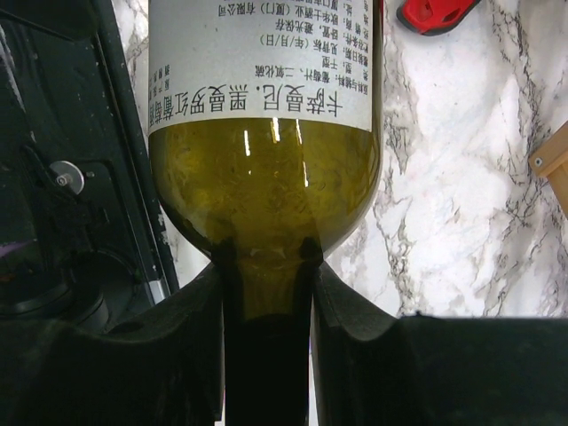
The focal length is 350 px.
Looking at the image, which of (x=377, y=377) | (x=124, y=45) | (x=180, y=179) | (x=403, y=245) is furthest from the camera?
(x=403, y=245)

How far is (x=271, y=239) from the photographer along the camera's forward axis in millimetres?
94

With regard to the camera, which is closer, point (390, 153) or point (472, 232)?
point (390, 153)

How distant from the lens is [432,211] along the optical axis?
1.020ft

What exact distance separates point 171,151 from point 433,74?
256 millimetres

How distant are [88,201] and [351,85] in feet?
0.863

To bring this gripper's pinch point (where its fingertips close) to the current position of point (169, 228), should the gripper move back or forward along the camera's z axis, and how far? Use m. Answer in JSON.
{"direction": "forward", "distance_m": 0.148}

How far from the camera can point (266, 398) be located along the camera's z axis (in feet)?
0.357

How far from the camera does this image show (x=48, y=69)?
10.02 inches

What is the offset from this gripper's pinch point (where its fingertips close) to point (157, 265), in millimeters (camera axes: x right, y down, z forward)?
(-108, 25, 158)

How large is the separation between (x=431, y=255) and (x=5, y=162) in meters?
0.367

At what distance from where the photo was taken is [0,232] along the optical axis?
28.4 centimetres

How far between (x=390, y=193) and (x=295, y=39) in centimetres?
24.1

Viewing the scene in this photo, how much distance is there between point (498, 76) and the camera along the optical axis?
280mm

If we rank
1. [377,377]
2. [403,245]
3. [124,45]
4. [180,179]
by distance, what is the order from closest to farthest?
[377,377], [180,179], [124,45], [403,245]

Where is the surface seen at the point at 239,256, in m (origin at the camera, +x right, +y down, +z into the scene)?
(-0.014, 0.012, 0.100)

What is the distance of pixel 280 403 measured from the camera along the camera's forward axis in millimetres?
110

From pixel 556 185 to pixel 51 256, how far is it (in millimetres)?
428

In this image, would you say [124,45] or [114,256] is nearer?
[124,45]

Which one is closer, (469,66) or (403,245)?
(469,66)

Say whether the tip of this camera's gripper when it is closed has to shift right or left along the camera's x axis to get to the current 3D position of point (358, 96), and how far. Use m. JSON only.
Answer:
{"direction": "right", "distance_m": 0.024}

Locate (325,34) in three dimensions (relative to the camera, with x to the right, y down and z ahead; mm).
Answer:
(9, -43, 82)

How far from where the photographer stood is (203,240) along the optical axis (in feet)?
0.332

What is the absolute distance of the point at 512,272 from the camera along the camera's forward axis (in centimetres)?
33.6

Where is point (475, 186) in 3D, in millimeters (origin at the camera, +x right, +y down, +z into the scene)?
(167, -26, 307)

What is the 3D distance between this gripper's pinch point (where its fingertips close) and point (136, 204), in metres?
0.188

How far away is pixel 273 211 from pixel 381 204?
0.762 ft
